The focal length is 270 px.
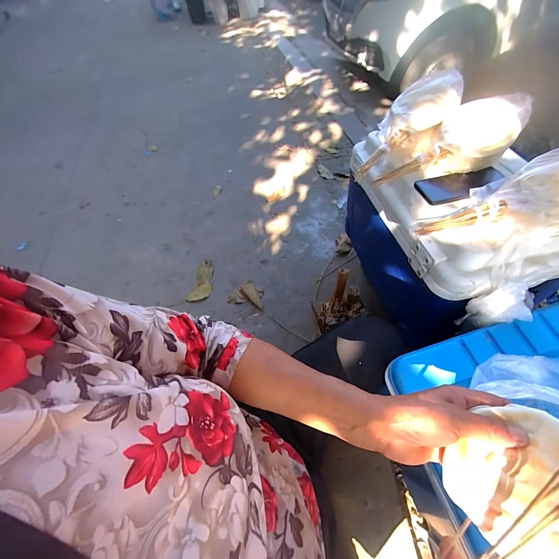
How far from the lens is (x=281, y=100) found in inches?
79.80

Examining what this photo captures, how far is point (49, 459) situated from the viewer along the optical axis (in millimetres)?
142

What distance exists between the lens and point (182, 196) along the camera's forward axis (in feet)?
4.793

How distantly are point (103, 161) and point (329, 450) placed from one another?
1857 mm

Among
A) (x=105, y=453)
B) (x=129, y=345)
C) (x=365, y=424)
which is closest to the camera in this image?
(x=105, y=453)

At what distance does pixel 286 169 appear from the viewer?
153.7 cm

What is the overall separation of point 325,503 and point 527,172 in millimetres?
571

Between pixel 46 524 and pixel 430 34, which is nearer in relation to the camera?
pixel 46 524

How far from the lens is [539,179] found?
407mm

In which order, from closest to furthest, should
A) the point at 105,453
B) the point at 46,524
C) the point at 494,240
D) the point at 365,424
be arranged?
1. the point at 46,524
2. the point at 105,453
3. the point at 365,424
4. the point at 494,240

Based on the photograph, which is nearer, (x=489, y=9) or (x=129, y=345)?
(x=129, y=345)

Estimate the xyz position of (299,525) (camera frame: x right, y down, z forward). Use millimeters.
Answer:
(21, 255, 285)

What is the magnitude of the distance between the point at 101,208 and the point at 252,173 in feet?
2.602

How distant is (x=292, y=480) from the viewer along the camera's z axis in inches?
12.30

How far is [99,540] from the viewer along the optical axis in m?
0.141

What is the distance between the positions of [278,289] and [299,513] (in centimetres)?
82.4

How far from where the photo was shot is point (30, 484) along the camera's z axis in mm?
132

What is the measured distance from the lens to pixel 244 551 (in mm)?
198

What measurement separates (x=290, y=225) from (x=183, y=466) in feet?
3.808

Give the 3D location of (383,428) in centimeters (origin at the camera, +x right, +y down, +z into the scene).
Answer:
(9.4, 13.5, 24.8)

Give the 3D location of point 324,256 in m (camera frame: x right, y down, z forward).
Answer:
(0.191, -0.100, 1.172)

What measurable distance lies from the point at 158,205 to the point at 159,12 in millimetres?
1667

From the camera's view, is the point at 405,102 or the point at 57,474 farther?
the point at 405,102
